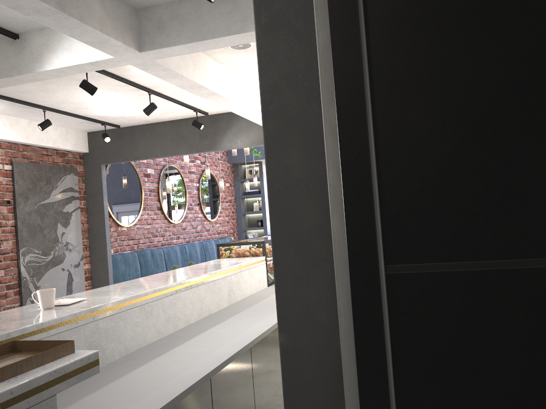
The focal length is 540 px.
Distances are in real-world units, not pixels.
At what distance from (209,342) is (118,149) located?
212 inches

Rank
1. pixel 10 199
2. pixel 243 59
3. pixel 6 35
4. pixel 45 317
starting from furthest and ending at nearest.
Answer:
1. pixel 10 199
2. pixel 243 59
3. pixel 6 35
4. pixel 45 317

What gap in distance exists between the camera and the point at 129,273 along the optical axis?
8.55 m

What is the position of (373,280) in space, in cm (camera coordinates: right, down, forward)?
(18, 14, 98)

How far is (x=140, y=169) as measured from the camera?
375 inches

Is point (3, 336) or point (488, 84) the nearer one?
point (488, 84)

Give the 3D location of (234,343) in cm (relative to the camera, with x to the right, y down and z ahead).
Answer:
(-21, 76, 293)

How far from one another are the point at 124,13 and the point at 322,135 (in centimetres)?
289

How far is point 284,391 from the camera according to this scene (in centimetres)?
106

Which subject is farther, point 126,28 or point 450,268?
point 126,28

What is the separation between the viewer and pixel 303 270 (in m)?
1.05

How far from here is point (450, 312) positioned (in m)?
0.95

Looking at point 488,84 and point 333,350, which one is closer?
point 488,84

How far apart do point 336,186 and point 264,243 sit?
169 inches

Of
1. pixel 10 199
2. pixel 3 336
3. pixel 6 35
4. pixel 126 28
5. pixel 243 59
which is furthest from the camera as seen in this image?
pixel 10 199

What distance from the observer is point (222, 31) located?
136 inches

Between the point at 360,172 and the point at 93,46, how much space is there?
9.65 ft

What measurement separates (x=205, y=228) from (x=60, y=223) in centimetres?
494

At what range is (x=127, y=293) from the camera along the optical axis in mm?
3051

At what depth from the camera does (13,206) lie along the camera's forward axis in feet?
21.5

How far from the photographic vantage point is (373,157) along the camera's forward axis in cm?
98

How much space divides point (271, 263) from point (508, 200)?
4575 mm

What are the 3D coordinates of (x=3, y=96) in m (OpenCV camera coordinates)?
(-2.79, -1.13, 5.55)
